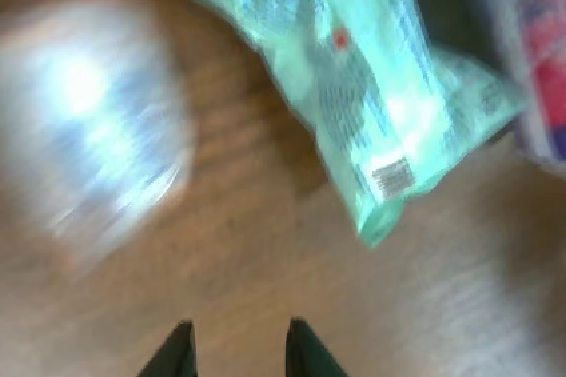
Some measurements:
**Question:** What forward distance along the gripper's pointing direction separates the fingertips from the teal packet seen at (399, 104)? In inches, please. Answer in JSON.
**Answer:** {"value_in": 2.5}

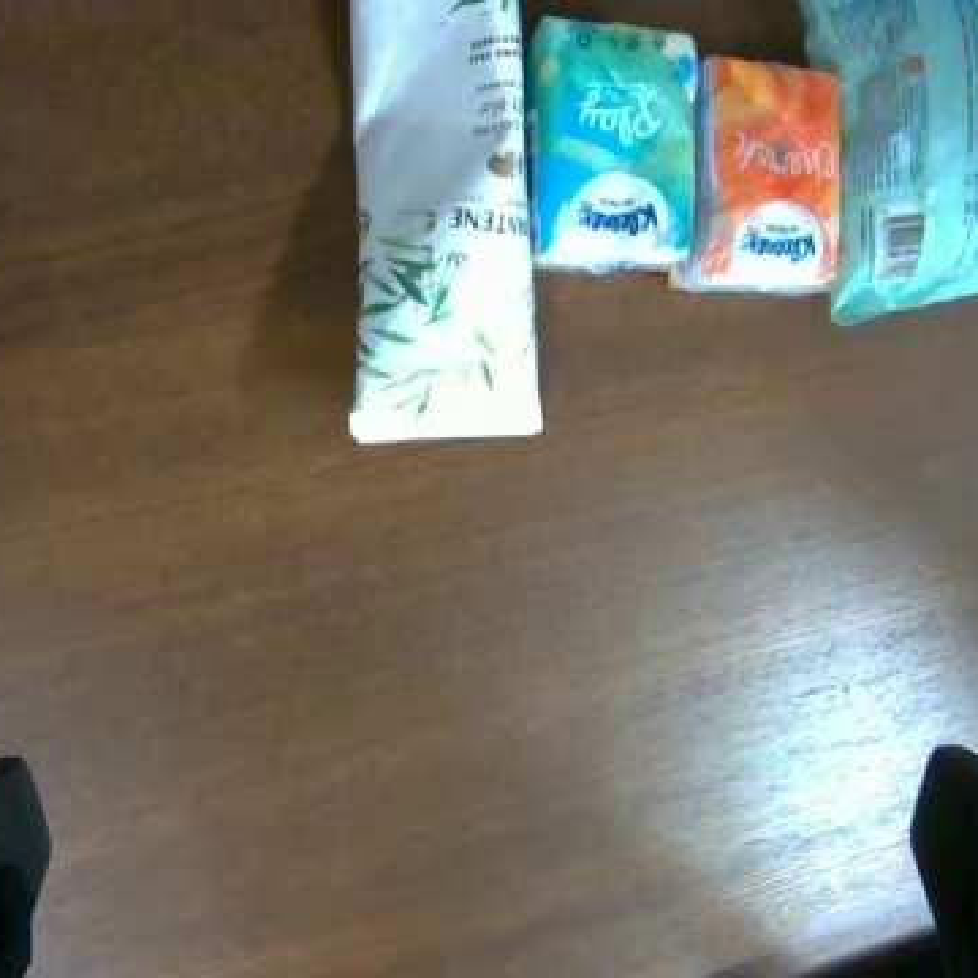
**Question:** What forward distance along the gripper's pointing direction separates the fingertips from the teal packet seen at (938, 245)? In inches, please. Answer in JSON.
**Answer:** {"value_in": 9.6}

